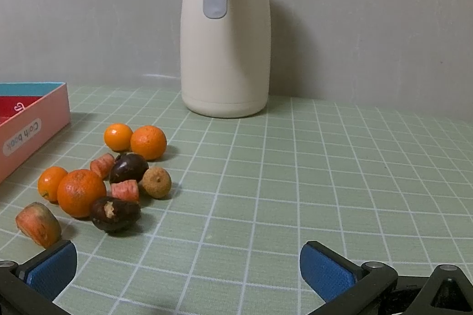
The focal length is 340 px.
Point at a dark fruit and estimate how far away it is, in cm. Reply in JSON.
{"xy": [112, 213], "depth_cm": 24.5}
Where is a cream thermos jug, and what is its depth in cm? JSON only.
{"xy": [226, 10], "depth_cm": 35.7}
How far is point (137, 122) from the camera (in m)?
0.467
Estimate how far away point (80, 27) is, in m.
0.631
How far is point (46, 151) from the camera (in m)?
0.393
